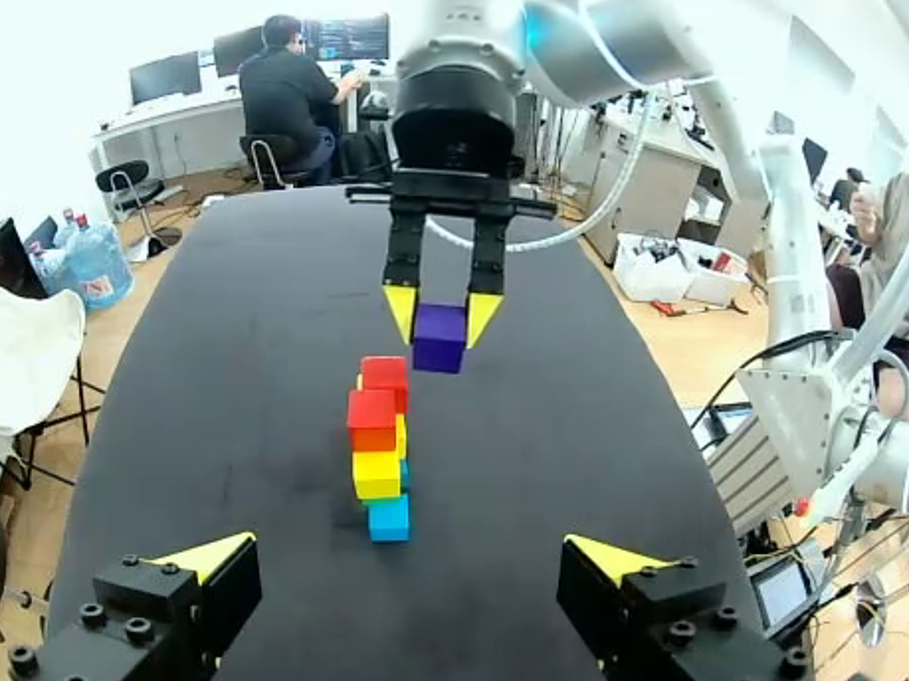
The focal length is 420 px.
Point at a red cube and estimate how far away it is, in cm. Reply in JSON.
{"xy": [373, 408], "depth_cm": 27.0}
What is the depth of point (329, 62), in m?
2.130
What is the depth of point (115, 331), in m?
1.587
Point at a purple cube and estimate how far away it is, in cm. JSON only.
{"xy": [438, 321], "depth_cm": 24.8}
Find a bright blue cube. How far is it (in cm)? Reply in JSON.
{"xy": [391, 513], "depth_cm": 31.2}
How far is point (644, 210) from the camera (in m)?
1.722
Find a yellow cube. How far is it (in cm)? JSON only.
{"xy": [377, 470], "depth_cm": 27.4}
